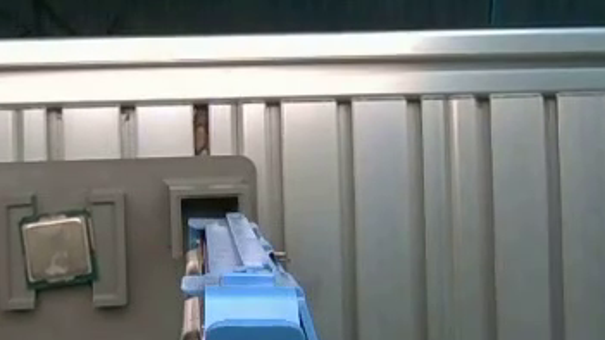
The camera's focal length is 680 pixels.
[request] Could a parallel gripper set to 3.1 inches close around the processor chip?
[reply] Yes
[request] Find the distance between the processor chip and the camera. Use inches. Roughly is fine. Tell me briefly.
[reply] 14 inches.
